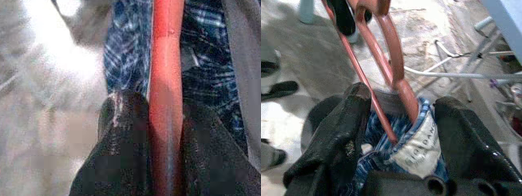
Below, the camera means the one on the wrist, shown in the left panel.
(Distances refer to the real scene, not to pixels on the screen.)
d(the spot at pixel (x=142, y=122), the spot at pixel (x=248, y=182)): 1.0 inches
the spot at pixel (x=61, y=91) vs the spot at pixel (x=248, y=182) depth delta: 51.5 inches
camera proximity the spot at pixel (x=53, y=181) vs the spot at pixel (x=4, y=137): the spot at pixel (x=53, y=181)
measured distance the spot at pixel (x=61, y=91) to the spot at pixel (x=47, y=111): 4.8 inches
the spot at pixel (x=173, y=58) depth: 3.4 inches
the spot at pixel (x=47, y=111) observed depth: 50.7 inches
